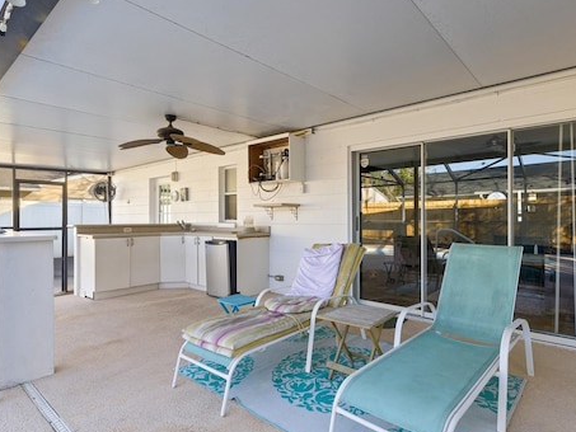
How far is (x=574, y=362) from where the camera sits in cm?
280

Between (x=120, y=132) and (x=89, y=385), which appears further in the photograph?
(x=120, y=132)

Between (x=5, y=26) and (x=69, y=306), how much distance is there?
3981 mm

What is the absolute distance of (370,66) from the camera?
124 inches

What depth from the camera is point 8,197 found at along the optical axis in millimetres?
8405

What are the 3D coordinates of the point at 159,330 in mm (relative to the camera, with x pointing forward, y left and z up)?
(3918, 1388, -1260)

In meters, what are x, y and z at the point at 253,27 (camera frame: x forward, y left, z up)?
(2.55, 0.24, 1.34)

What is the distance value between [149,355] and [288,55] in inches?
114

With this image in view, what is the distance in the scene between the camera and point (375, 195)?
4614 mm

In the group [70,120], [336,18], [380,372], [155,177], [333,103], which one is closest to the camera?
[380,372]

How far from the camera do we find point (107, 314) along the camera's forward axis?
463cm

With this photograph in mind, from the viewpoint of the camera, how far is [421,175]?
4.12 meters

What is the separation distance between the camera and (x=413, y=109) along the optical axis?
4.10 metres

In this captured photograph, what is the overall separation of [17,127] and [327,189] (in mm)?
4579

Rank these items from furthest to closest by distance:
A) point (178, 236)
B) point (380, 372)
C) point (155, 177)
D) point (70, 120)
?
point (155, 177)
point (178, 236)
point (70, 120)
point (380, 372)

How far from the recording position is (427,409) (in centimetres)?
154

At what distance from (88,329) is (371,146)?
13.0 feet

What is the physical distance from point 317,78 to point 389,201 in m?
1.86

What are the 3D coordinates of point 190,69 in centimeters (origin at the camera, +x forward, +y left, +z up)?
(326, 87, 132)

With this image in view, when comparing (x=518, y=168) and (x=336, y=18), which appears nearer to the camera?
(x=336, y=18)

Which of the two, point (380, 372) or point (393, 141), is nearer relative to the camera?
point (380, 372)

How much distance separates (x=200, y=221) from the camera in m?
7.14

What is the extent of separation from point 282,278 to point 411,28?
3.90 meters
